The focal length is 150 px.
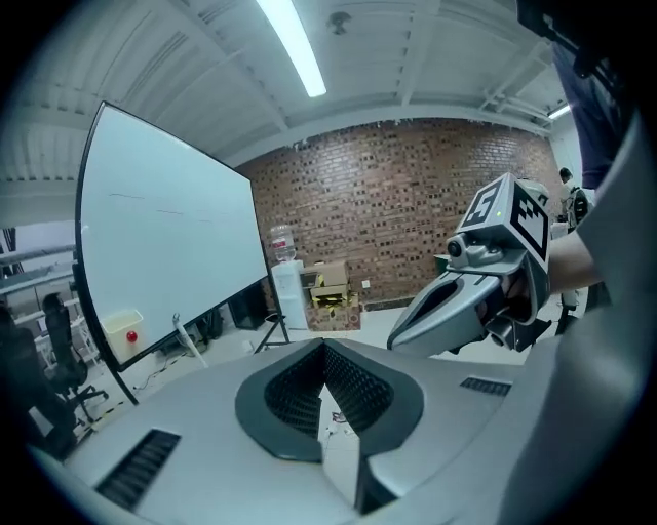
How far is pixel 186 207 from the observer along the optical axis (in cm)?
57.9

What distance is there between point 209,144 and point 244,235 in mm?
2185

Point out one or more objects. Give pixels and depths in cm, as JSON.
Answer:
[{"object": "brick wall", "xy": [411, 195], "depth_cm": 169.6}]

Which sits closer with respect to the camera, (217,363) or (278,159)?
(217,363)

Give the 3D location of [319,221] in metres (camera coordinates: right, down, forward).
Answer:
(-0.048, -0.443, 1.969)

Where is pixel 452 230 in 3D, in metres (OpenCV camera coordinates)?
(1.662, -0.336, 1.645)

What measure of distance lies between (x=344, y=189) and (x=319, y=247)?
815 mm

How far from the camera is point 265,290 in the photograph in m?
2.286

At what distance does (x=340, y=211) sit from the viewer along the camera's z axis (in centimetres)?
189.8

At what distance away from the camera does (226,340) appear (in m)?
1.703

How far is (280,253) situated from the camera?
179.7cm

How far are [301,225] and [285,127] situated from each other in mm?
1458

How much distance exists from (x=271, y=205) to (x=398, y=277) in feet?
6.507

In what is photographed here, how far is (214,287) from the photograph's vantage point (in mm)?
701

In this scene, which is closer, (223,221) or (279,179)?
(223,221)

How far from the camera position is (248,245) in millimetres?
1111

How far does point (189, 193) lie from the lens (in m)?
0.597
